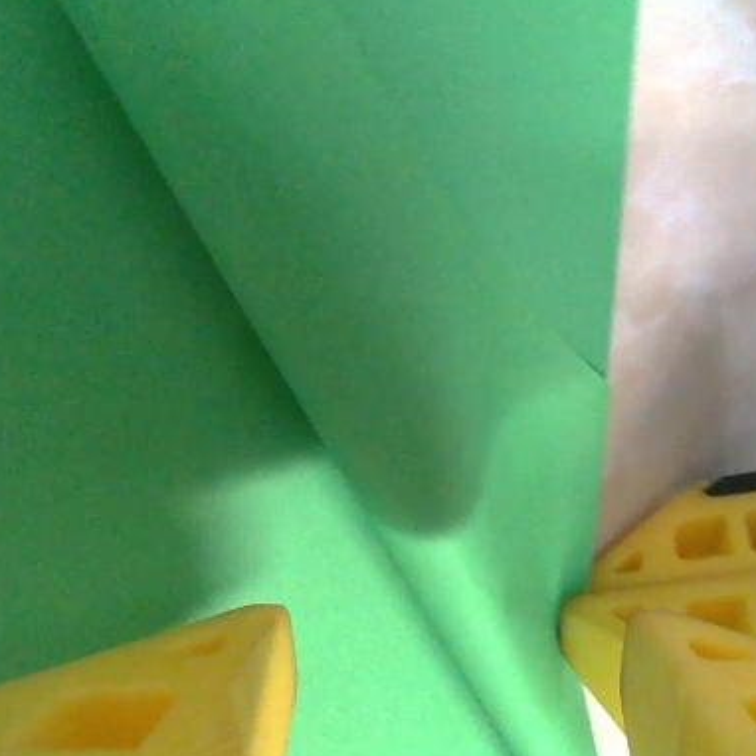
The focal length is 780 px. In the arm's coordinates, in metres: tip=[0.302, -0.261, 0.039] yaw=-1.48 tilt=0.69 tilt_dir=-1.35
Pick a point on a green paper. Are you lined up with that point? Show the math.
Green paper: pixel (119, 475)
Spot straight below the gripper: (349, 553)
Error right in the picture ≈ -0.028 m
Error up in the picture ≈ 0.023 m
Picture right, in the arm's axes = (cos(yaw), sin(yaw)) = (cos(-1.48), sin(-1.48)) = (0.091, -0.996)
Picture up, in the arm's axes = (-sin(yaw), cos(yaw)) = (0.996, 0.091)
Move = error right * picture right + error up * picture up = -0.028 * (0.091, -0.996) + 0.023 * (0.996, 0.091) = (0.020, 0.030) m
Target = tip + move = (0.302, -0.261) + (0.020, 0.030) = (0.322, -0.231) m
Distance to move = sqrt(0.020^2 + 0.030^2) = 0.036 m
Lined up (within 0.02 m)? 0.036 >= 0.02, so no
